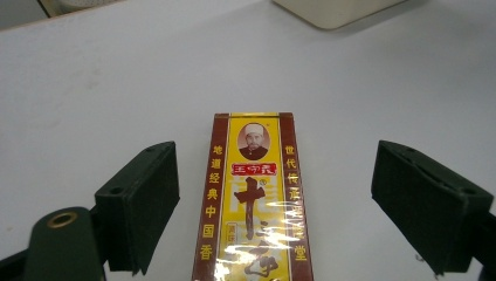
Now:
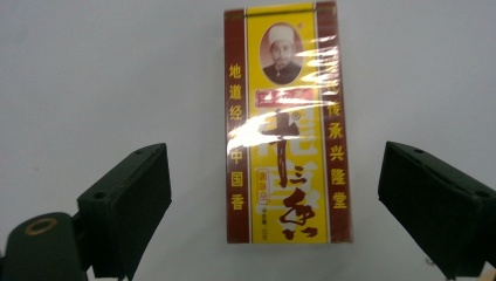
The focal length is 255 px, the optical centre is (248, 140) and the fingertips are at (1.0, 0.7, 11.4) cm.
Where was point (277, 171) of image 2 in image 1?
[245, 225]
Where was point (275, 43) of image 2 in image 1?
[249, 134]
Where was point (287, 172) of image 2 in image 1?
[253, 226]
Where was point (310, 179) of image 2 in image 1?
[273, 233]
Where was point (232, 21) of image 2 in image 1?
[220, 119]
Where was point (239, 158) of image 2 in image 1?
[212, 213]
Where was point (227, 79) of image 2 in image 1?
[211, 154]
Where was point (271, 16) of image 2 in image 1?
[248, 118]
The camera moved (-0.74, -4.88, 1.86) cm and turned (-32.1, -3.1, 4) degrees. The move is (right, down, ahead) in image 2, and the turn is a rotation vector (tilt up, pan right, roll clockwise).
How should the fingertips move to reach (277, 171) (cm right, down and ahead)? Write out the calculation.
In image 1: (245, 225)
Lens distortion: small
Without the rotation = (245, 225) rotated by (32.1, 3.1, -4) degrees = (260, 78)
Shift in y = 78 − 171 = -93 px
Pixels from centre = 78 − 140 = -62 px
Depth = (focal length × move down − pixels from centre × move ahead) ÷ shift = (255 × (-4.88) − (-62) × 1.86) ÷ (-93) = (-1244.4 − (-115.32)) ÷ (-93) = -1129.08 ÷ (-93) = 12.1 cm
Right of the camera = (x − centre x) × depth ÷ focal length = (277 − 248) × 12.1 ÷ 255 = 1.4 cm
Down from the camera = (y − centre y) × depth ÷ focal length = (171 − 140) × 12.1 ÷ 255 = 1.5 cm
Offset = (right, down, depth) − fingertips = (1.4, 1.5, 12.1) − (1.0, 0.7, 11.4) = (0.4, 0.8, 0.7) cm
Between the fingers? yes
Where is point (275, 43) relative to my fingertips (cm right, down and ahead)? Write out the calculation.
In image 1: (249, 134)
Lens distortion: small
Without the rotation = (249, 134) rotated by (32.1, 3.1, -4) degrees = (258, -29)
Shift in y = -29 − 43 = -72 px
Pixels from centre = -29 − 140 = -169 px
Depth = (focal length × move down − pixels from centre × move ahead) ÷ shift = (255 × (-4.88) − (-169) × 1.86) ÷ (-72) = (-1244.4 − (-314.34)) ÷ (-72) = -930.06 ÷ (-72) = 12.9 cm
Right of the camera = (x − centre x) × depth ÷ focal length = (275 − 248) × 12.9 ÷ 255 = 1.4 cm
Down from the camera = (y − centre y) × depth ÷ focal length = (43 − 140) × 12.9 ÷ 255 = -4.9 cm
Offset = (right, down, depth) − fingertips = (1.4, -4.9, 12.9) − (1.0, 0.7, 11.4) = (0.4, -5.6, 1.5) cm
Between the fingers? no
